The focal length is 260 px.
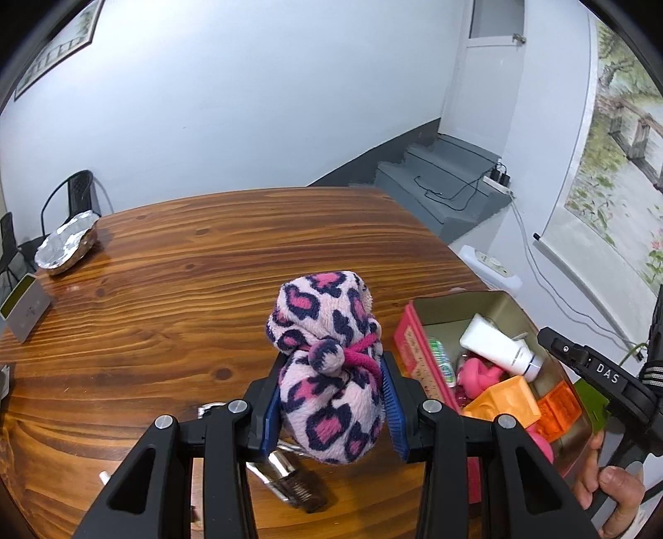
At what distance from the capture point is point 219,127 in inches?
50.30

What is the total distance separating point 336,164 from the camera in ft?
5.511

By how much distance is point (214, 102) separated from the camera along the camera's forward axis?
1.147 metres

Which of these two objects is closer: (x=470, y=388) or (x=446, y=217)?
(x=470, y=388)

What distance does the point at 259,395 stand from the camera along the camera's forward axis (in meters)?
0.083

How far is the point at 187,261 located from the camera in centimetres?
35.8

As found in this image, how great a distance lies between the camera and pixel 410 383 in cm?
9.2

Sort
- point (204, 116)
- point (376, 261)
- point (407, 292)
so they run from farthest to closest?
1. point (204, 116)
2. point (376, 261)
3. point (407, 292)

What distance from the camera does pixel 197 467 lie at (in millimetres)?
155

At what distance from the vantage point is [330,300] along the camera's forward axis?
0.324ft

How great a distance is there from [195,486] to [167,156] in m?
1.878

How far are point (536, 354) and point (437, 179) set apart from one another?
146.5cm

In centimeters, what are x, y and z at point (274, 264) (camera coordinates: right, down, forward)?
(-9.1, -4.1, 37.6)

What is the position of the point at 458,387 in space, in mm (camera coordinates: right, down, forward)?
(129, 100, 230)

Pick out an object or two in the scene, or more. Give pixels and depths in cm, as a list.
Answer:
- leopard-print plush pouch (327, 369): 8.3 cm

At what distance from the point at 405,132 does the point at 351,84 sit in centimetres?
55.6

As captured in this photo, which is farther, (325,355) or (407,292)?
(407,292)

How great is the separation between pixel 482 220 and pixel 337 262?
113.4 centimetres
